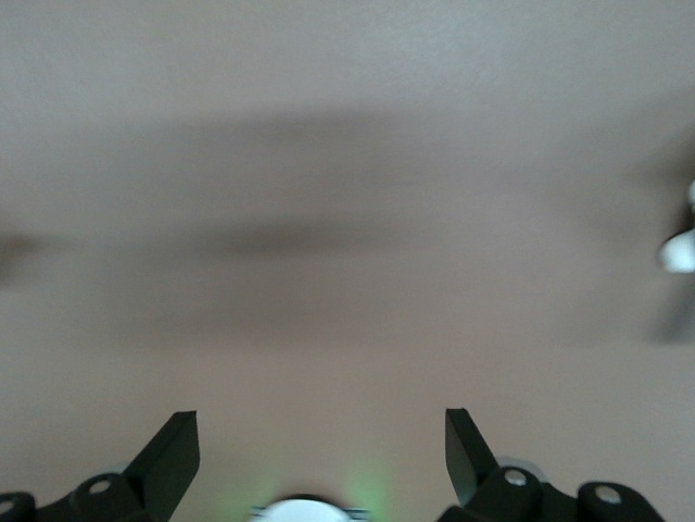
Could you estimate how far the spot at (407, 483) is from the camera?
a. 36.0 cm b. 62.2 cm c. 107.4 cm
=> b
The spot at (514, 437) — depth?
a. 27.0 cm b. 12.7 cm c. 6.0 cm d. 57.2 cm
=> d
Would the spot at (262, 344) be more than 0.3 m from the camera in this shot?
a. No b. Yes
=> b
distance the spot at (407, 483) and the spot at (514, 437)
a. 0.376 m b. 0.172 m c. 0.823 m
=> b
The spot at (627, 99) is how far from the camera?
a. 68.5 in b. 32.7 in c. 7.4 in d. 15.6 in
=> d
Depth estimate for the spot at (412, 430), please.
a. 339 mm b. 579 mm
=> b
